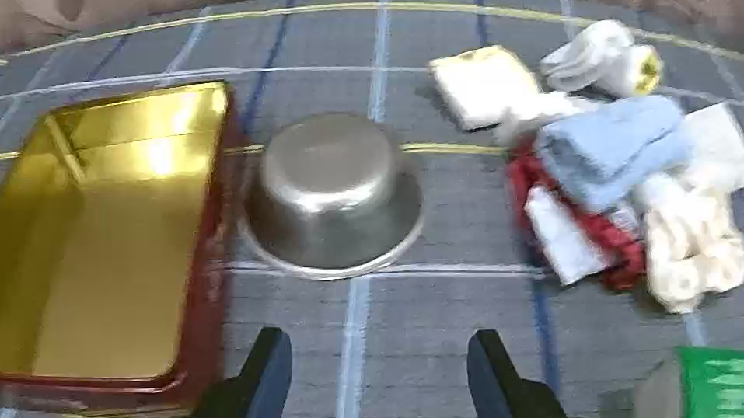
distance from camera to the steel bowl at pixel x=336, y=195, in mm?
270 mm
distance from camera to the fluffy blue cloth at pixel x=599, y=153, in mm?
259 mm
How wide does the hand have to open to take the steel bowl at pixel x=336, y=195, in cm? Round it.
11 cm
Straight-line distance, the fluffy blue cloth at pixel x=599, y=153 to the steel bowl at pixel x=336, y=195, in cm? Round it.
16 cm
